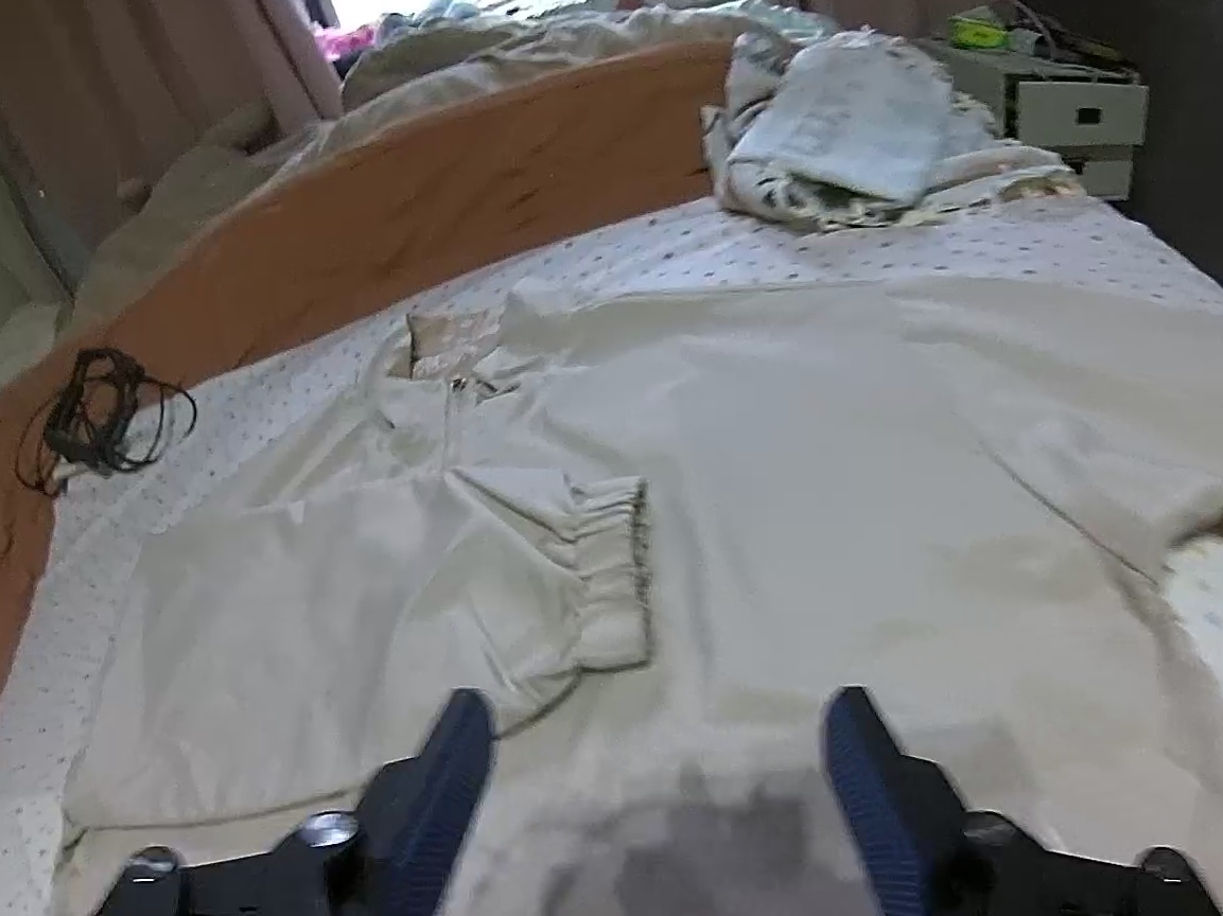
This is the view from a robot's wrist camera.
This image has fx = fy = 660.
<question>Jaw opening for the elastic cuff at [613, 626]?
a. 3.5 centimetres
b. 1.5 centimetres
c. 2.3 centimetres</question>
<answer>a.</answer>
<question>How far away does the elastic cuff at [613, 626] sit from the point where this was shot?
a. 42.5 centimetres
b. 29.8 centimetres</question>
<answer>b.</answer>
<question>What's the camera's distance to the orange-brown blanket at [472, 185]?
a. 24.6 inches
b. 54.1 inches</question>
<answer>a.</answer>
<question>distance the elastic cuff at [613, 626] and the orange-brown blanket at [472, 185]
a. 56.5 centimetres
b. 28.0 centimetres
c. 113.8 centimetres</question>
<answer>a.</answer>
